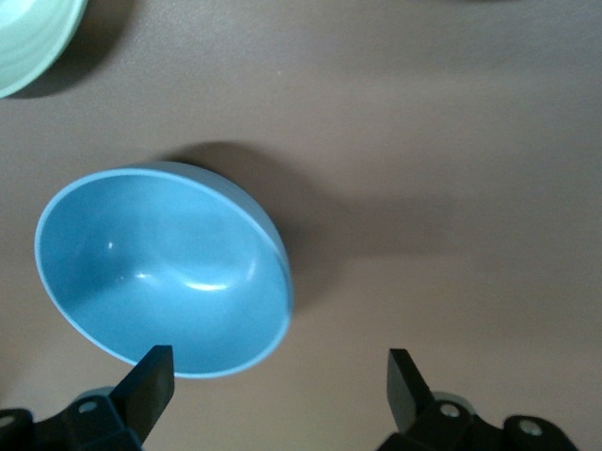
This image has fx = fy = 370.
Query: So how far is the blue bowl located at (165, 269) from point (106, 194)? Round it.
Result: 3 in
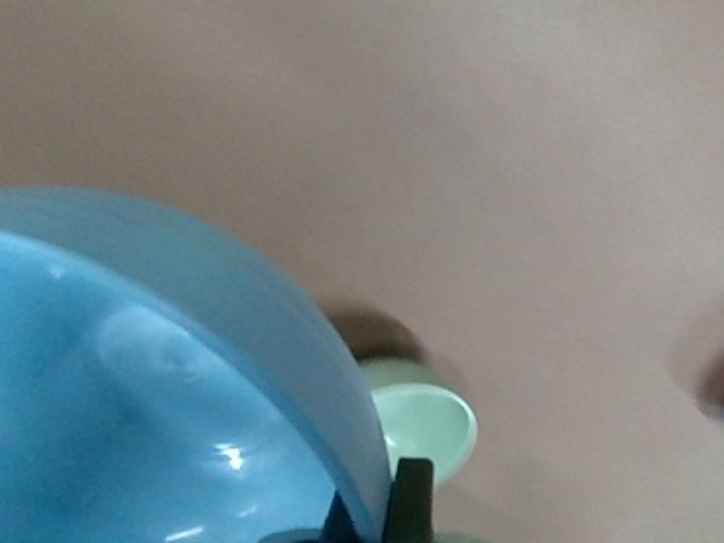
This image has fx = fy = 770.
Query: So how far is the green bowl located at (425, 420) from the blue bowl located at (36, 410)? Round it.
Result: 16 in
